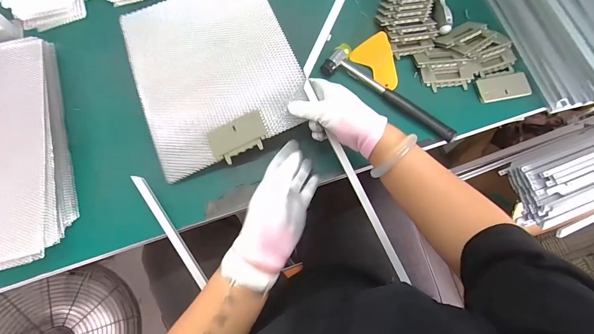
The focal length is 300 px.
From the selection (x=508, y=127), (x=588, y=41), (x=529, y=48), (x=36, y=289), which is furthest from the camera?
(x=508, y=127)

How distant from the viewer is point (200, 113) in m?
0.469

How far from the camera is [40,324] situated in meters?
0.798

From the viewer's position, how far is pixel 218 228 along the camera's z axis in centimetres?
46.3

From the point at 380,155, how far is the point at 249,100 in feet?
0.691

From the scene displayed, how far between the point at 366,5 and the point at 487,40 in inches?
8.66

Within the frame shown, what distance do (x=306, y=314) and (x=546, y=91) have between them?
20.53 inches

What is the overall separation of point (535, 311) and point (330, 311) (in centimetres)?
18.4

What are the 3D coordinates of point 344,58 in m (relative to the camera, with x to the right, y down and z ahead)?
(0.081, -0.186, 0.516)

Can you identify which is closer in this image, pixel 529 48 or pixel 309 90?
pixel 309 90

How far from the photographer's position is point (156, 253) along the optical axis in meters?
0.590

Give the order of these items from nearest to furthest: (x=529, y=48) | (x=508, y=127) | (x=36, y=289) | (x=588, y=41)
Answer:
1. (x=588, y=41)
2. (x=529, y=48)
3. (x=36, y=289)
4. (x=508, y=127)

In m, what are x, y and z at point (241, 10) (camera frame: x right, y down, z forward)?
(-0.093, -0.262, 0.509)

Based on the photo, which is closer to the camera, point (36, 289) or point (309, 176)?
point (309, 176)

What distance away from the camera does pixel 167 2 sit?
53.6cm

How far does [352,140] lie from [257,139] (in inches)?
5.43

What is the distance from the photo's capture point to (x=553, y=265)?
11.37 inches

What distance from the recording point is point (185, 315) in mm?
354

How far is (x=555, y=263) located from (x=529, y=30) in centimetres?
41.3

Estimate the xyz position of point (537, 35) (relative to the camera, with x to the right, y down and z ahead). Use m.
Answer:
(0.393, -0.214, 0.495)

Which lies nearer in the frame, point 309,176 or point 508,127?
point 309,176

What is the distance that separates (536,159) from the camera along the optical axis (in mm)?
642

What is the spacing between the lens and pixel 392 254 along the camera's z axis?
426 millimetres
